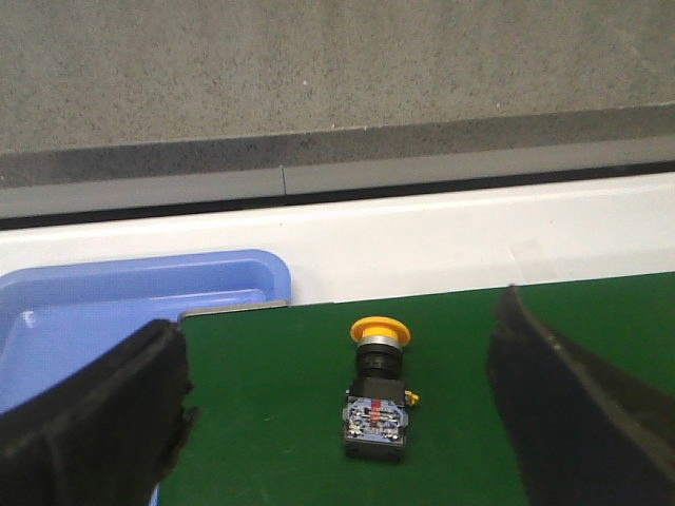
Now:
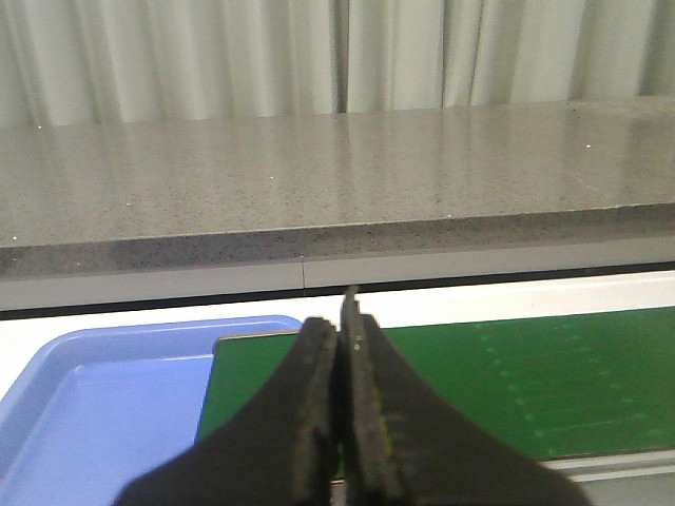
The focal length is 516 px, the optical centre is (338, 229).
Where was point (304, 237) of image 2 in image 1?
[283, 144]
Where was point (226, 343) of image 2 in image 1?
[193, 320]
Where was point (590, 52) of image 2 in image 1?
out of view
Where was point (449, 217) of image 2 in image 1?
[467, 118]
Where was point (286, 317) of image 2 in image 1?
[267, 254]
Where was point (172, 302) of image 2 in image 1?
[129, 213]
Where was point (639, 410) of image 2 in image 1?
out of view
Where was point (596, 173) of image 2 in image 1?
[653, 39]
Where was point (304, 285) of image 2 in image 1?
[285, 193]
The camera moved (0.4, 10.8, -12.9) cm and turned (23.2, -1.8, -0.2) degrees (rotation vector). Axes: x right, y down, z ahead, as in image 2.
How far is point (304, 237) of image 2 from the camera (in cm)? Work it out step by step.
Same point in image 1: (283, 144)
Lens distortion: small
Corrected for the turn = (283, 144) rotated by (-23.2, 1.8, 0.2) degrees = (299, 356)
Shift in y = 356 − 237 = 119 px
Pixels from centre = 356 − 229 = 127 px
Depth = (focal length × move down − pixels from centre × move ahead) ÷ shift = (516 × 10.8 − 127 × (-12.9)) ÷ 119 = (5572.8 − (-1638.3)) ÷ 119 = 7211.1 ÷ 119 = 60.6 cm
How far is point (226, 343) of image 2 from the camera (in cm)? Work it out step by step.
Same point in image 1: (193, 320)
Lens distortion: small
Corrected for the turn = (193, 320) rotated by (-23.2, 1.8, 0.2) degrees = (186, 564)
Shift in y = 564 − 343 = 221 px
Pixels from centre = 564 − 229 = 335 px
Depth = (focal length × move down − pixels from centre × move ahead) ÷ shift = (516 × 10.8 − 335 × (-12.9)) ÷ 221 = (5572.8 − (-4321.5)) ÷ 221 = 9894.3 ÷ 221 = 44.8 cm
